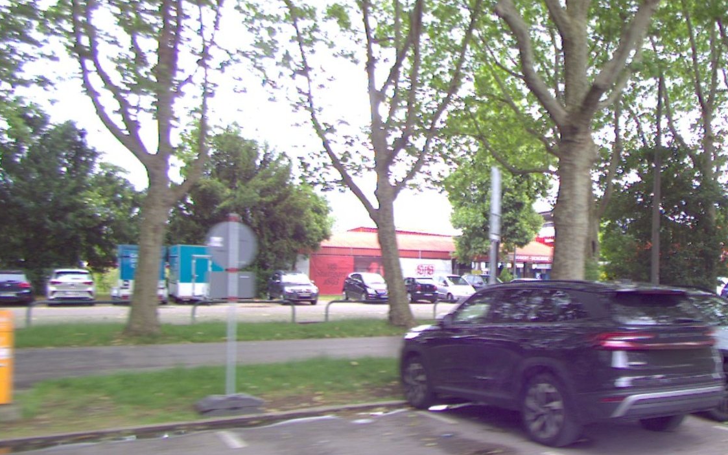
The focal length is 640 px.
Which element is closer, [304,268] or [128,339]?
[128,339]

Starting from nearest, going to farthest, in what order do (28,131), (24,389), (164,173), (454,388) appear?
(454,388)
(24,389)
(164,173)
(28,131)

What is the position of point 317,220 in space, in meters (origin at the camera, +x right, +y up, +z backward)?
(-2.74, 0.37, -40.50)

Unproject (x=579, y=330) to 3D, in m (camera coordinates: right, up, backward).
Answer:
(2.03, -0.92, -5.75)

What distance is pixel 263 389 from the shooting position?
9.39 m

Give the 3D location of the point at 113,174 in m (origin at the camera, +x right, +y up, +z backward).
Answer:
(-11.97, 2.38, -33.50)

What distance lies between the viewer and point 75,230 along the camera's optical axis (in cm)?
3265

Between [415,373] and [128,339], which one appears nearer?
[415,373]

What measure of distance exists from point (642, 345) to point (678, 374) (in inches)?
18.3

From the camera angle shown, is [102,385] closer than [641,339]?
No

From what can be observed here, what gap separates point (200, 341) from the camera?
581 inches

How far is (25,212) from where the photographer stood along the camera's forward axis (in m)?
32.1

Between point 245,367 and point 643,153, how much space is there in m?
18.5

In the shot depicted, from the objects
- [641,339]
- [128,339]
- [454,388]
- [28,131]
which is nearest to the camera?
[641,339]

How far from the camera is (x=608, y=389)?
5.46 metres

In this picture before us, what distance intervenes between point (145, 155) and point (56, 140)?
18900 millimetres

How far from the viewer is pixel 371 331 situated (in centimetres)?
1711

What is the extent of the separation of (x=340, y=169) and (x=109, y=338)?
8377 mm

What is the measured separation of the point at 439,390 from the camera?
9.07 meters

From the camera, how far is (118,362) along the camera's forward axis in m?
11.9

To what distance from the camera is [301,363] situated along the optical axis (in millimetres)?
11015

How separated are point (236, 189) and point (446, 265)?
16756 mm

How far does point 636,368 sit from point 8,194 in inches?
1258
